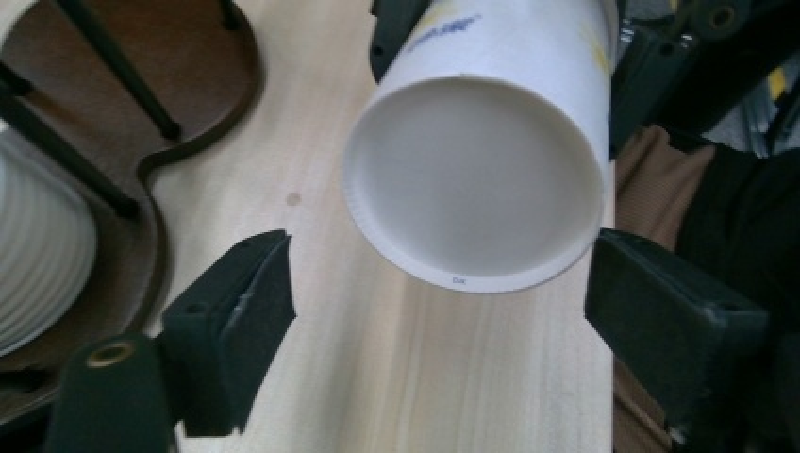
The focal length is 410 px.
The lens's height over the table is 17.0 centimetres.
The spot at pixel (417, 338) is 0.0 centimetres above the table.
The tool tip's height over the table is 6.3 centimetres.
